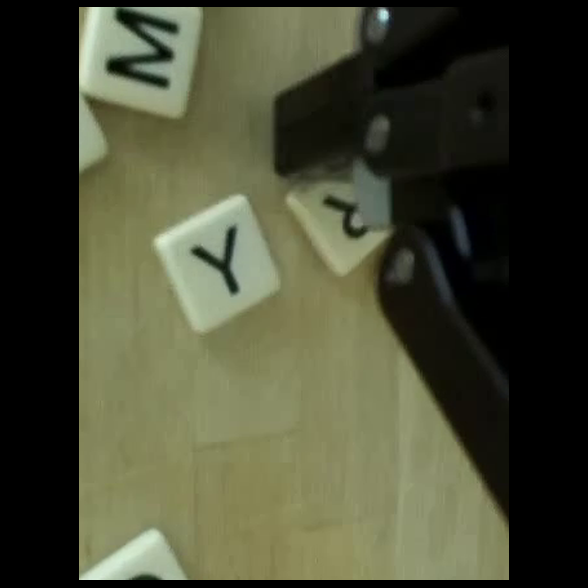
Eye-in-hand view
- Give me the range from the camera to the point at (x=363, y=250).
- about 181 millimeters
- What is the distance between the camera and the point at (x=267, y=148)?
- about 171 millimeters
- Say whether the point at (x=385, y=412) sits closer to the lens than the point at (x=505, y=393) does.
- no
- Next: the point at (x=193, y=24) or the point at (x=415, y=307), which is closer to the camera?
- the point at (x=415, y=307)
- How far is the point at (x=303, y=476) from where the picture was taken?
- about 185 millimeters
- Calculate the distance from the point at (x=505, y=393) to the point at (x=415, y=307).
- about 20 millimeters
